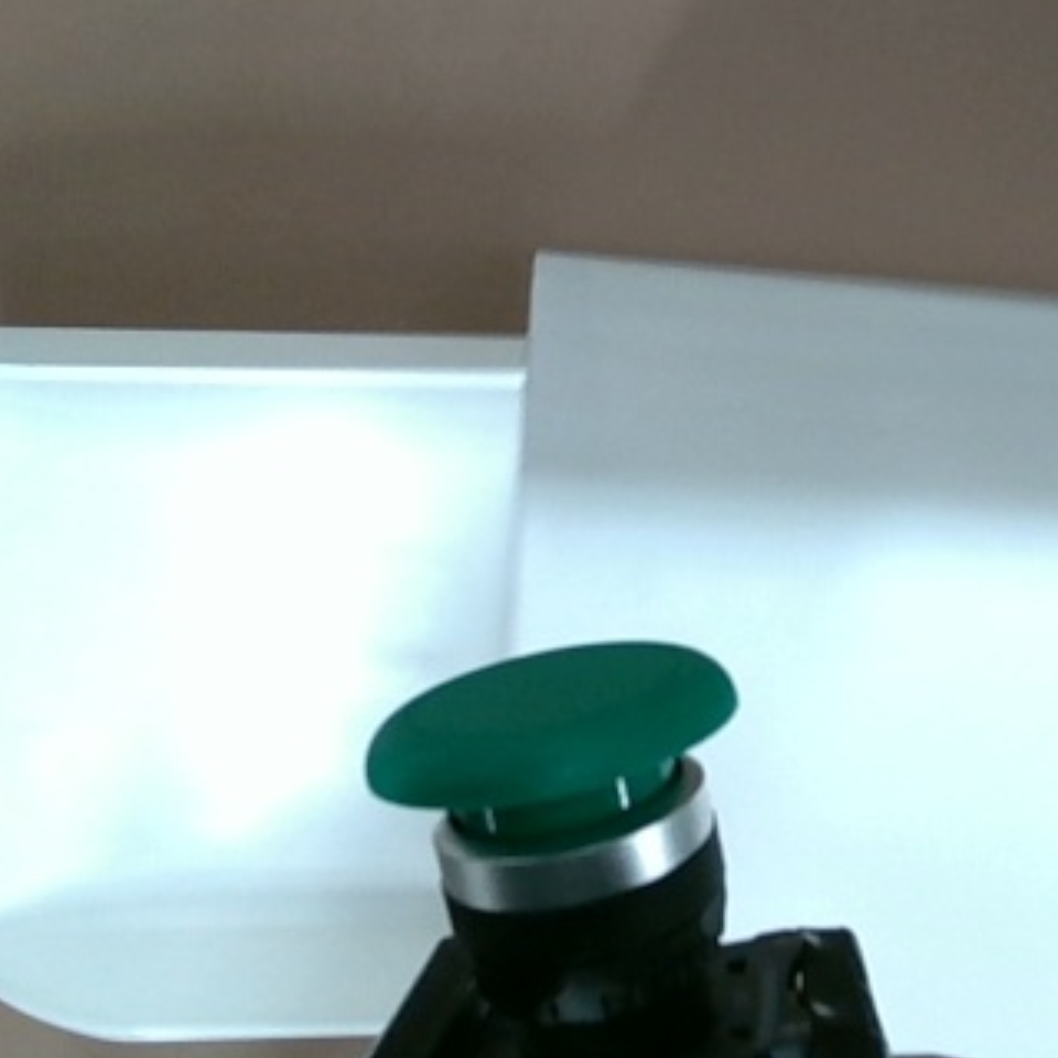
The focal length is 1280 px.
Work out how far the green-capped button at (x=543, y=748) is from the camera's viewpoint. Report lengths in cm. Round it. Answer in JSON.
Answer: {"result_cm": 12}
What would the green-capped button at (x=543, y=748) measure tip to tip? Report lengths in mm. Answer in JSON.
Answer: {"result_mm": 37}
